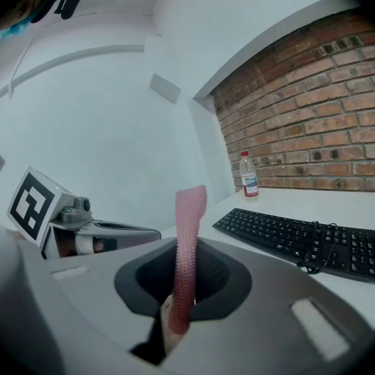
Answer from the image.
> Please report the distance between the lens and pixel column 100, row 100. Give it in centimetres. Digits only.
46.6
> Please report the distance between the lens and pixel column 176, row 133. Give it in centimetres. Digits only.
66.9
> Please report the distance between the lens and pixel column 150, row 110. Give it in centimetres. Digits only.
60.6
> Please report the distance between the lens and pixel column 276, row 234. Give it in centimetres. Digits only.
20.8
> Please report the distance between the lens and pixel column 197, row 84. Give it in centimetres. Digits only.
52.9
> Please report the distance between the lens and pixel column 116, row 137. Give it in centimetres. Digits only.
53.1
